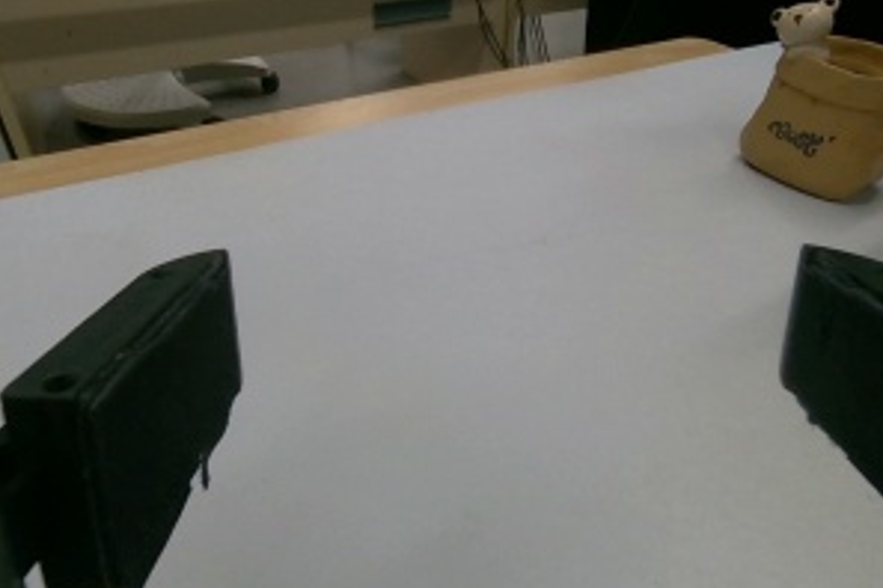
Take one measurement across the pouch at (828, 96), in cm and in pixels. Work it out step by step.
Physical size ≈ 9.6 cm
Opposite edges: (784, 181), (858, 39)
Size in pixels = √((858 - 784)² + (181 - 39)²) = 160 px
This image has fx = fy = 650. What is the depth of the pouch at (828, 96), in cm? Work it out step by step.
Distance from the camera = focal length · physical size / size in pixels = 650 · 9.6 / 160 = 39.0 cm
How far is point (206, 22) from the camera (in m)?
1.332
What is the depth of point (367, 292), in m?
0.301
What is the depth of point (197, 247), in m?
0.326
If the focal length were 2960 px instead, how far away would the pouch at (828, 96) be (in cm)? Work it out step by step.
Distance from the camera = focal length · physical size / size in pixels = 2960 · 9.6 / 160 = 177.6 cm
